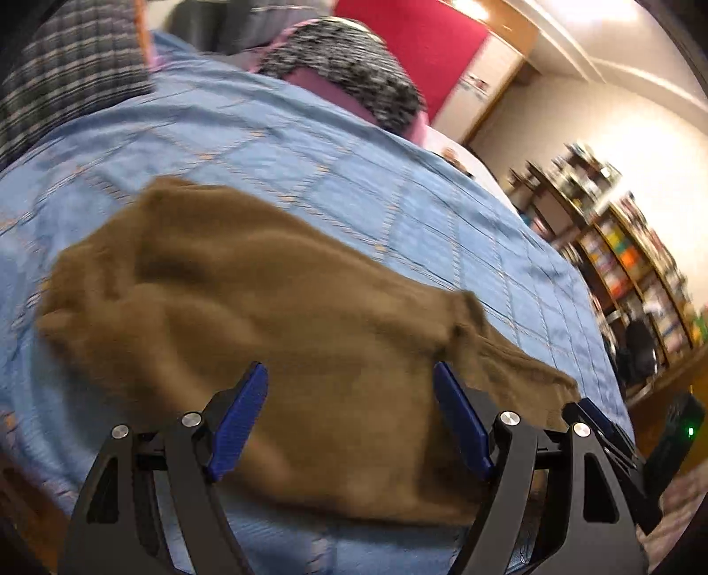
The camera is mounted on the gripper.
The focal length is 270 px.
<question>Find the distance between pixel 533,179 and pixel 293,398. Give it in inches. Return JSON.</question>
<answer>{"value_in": 152.5}</answer>
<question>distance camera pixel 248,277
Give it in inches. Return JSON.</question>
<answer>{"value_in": 7.1}</answer>
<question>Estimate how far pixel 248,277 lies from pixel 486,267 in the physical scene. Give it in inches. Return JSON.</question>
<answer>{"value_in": 16.8}</answer>
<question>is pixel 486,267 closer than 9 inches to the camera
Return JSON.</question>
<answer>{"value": false}</answer>
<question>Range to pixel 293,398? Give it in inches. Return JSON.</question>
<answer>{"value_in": 6.0}</answer>
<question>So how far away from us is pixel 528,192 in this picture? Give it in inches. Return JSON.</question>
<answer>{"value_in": 113.0}</answer>
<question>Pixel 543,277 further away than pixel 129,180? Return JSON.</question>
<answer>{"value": true}</answer>
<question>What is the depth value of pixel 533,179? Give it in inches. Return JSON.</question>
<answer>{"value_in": 107.7}</answer>
